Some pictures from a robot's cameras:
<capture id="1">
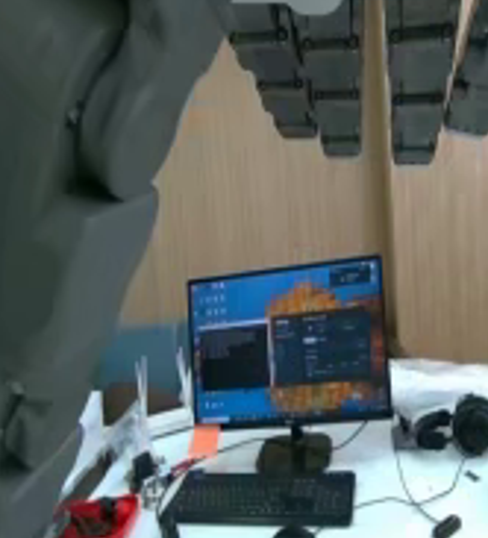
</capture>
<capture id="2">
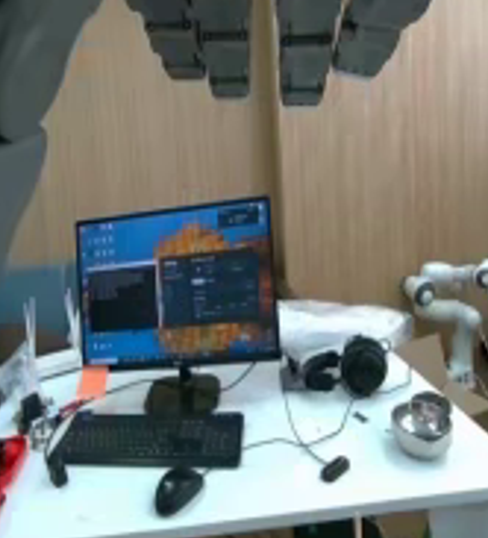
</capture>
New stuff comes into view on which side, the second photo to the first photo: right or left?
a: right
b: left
b
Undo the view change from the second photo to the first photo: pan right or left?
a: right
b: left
a
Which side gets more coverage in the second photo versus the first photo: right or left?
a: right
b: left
a
